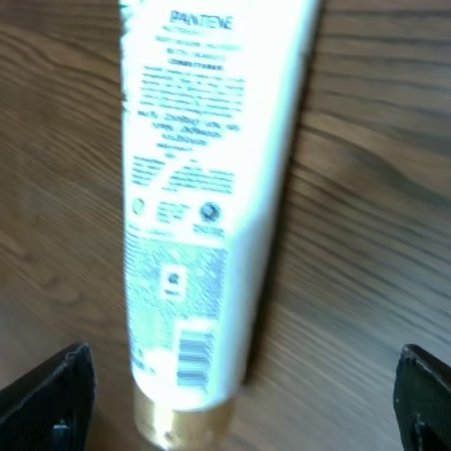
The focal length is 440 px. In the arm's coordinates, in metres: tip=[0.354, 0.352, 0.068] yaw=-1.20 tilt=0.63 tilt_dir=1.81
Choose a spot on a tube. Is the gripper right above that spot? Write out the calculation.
Tube: pixel (217, 23)
Spot straight below the gripper: (369, 249)
Error right in the picture ≈ -0.048 m
Error up in the picture ≈ 0.073 m
Picture right, in the arm's axes = (cos(yaw), sin(yaw)) = (cos(-1.20), sin(-1.20)) = (0.362, -0.932)
Picture up, in the arm's axes = (-sin(yaw), cos(yaw)) = (0.932, 0.362)
Move = error right * picture right + error up * picture up = -0.048 * (0.362, -0.932) + 0.073 * (0.932, 0.362) = (0.051, 0.071) m
Goal = tip + move = (0.354, 0.352) + (0.051, 0.071) = (0.405, 0.423) m
Length of the move = sqrt(0.051^2 + 0.071^2) = 0.087 m
Lined up (within 0.02 m)? 0.087 >= 0.02, so no
